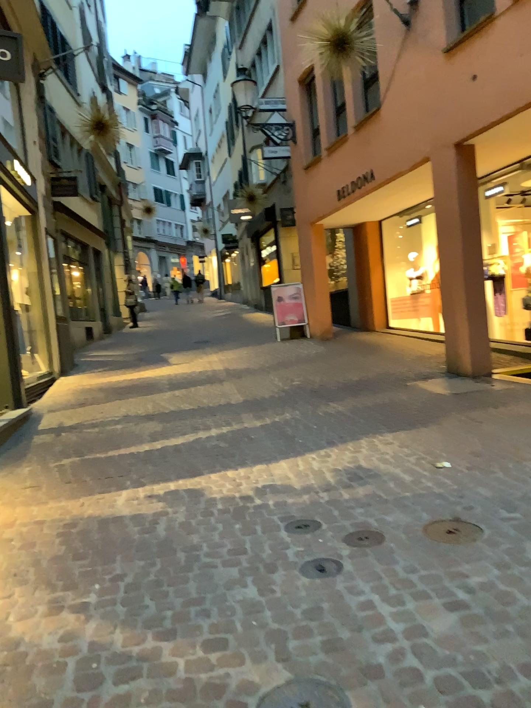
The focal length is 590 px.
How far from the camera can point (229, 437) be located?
484cm

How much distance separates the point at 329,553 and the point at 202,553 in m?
0.60

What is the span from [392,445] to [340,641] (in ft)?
7.70

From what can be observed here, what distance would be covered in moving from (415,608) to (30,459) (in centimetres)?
347

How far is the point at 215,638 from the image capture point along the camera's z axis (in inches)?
82.8

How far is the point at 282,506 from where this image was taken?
3.33 meters

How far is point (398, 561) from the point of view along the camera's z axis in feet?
8.44

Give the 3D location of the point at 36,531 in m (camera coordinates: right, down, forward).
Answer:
(-1.25, 1.01, 3.21)

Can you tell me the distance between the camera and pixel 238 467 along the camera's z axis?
4.08 meters

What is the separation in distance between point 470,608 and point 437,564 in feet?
1.14

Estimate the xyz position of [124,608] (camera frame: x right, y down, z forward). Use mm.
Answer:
(-560, 1050, 2348)

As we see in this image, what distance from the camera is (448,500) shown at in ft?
10.5

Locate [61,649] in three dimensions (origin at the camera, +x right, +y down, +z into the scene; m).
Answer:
(-0.73, 1.09, 2.10)

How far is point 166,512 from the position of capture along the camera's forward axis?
335cm

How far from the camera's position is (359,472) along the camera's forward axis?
377 centimetres

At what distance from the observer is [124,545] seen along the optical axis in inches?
116
